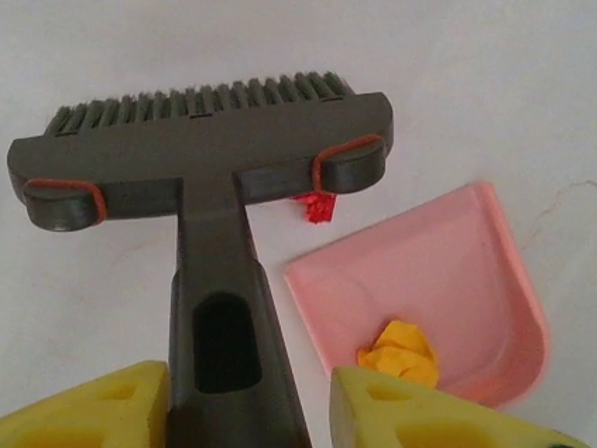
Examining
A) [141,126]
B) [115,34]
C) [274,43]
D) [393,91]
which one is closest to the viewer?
[141,126]

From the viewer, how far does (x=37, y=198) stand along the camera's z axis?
17.1 centimetres

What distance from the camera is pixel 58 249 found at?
292mm

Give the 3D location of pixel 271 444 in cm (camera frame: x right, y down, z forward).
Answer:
(-0.4, 3.2, 8.2)

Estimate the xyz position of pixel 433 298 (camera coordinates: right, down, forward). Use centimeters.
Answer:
(8.4, 4.6, 36.1)

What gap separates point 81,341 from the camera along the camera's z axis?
30.1 centimetres

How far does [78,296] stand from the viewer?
0.298 m

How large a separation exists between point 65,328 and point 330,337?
15.4 cm

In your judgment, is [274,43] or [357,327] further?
[357,327]

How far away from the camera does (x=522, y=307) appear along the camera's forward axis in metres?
0.376

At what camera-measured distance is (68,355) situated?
30.0 centimetres

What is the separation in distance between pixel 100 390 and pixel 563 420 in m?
0.393

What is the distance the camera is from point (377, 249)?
0.346 metres

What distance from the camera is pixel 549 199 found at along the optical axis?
37.9cm

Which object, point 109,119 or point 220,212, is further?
point 109,119

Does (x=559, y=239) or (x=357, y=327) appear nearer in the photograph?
(x=357, y=327)

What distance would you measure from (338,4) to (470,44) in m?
0.090

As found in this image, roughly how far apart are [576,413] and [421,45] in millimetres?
268

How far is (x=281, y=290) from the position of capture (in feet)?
1.086

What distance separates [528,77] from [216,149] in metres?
0.261

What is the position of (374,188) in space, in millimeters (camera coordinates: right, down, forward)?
(46, -22, 342)

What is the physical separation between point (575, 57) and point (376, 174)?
25.6cm

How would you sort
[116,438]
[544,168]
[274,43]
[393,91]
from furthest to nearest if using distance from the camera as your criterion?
1. [544,168]
2. [393,91]
3. [274,43]
4. [116,438]
